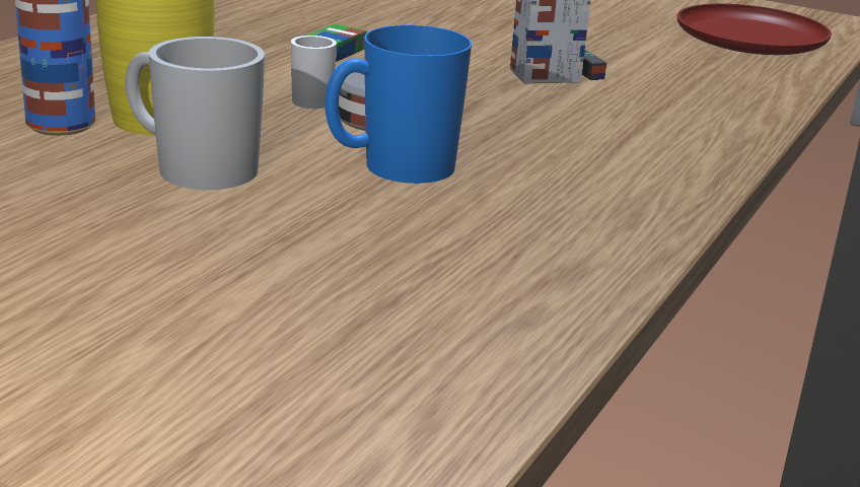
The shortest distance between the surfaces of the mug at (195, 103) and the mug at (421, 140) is 0.04 meters.
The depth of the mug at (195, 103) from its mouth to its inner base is 0.09 meters.
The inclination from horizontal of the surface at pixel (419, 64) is 88 degrees.
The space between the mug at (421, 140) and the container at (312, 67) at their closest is 0.10 meters.
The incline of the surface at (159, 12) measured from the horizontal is 90 degrees.
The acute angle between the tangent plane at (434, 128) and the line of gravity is 3 degrees.
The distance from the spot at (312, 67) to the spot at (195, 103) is 0.20 meters.
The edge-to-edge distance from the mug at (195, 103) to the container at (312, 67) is 0.12 meters.
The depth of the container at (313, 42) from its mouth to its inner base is 0.05 meters.
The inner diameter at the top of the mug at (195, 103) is 0.07 meters.
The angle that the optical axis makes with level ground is 26 degrees.
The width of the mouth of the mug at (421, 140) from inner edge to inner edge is 0.08 meters.
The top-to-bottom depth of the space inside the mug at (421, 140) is 0.09 meters.
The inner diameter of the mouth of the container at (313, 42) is 0.03 meters.
